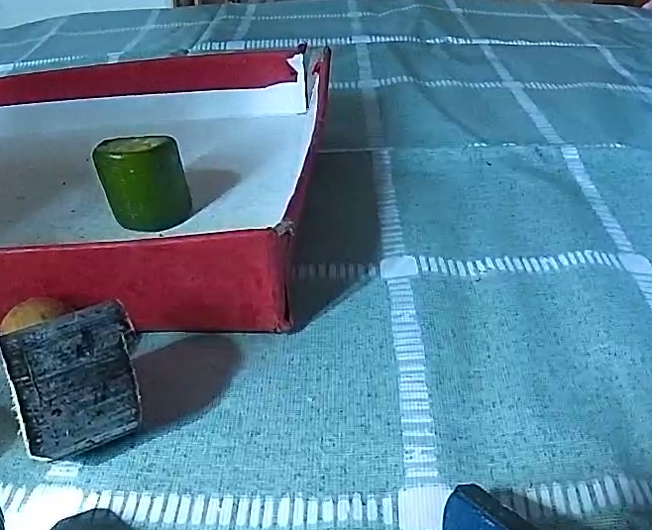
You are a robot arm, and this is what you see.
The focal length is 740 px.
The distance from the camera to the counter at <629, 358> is 20.8 cm.
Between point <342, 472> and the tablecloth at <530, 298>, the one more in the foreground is point <342, 472>.
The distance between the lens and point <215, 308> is 21.5 cm.
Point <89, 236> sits 27.6 cm from the camera.
